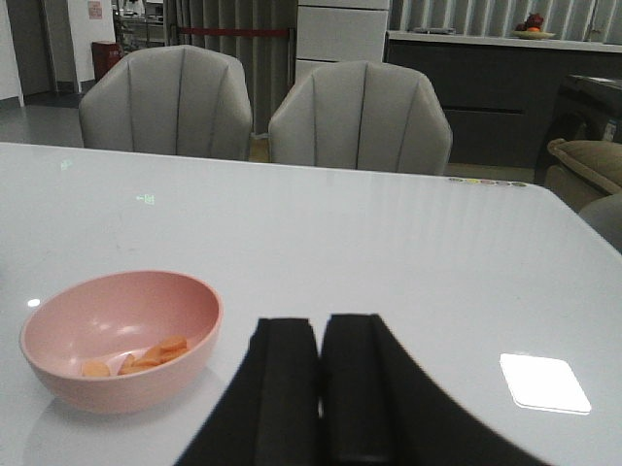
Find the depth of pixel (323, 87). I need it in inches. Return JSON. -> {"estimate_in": 51.0}
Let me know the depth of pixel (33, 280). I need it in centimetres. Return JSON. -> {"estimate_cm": 48.9}
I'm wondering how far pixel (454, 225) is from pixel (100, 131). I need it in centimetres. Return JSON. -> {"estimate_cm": 103.2}
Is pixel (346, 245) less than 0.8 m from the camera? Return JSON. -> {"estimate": true}
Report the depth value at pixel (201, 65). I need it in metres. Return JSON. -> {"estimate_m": 1.367}
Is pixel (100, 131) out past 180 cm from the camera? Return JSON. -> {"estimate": false}
